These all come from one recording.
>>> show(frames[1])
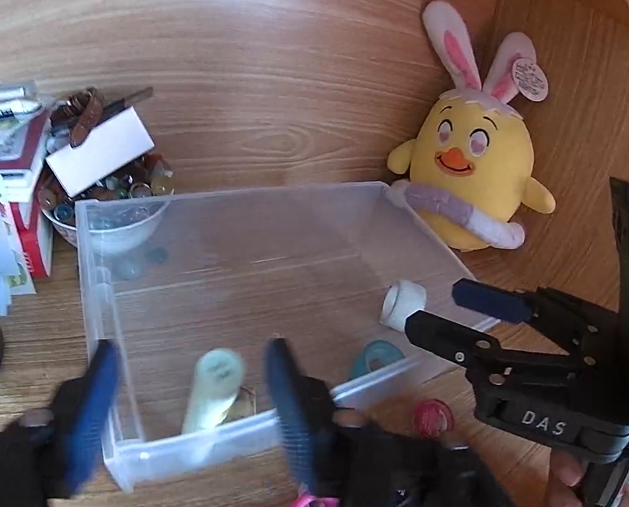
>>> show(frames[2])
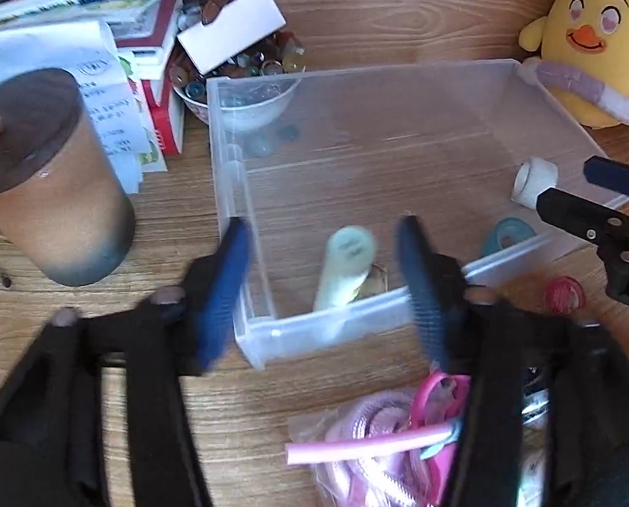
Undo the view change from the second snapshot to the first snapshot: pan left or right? Left.
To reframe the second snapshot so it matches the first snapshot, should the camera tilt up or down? Up.
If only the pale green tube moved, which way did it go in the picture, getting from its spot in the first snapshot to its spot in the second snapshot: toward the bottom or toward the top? Toward the top.
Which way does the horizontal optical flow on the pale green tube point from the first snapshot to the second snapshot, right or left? Right.
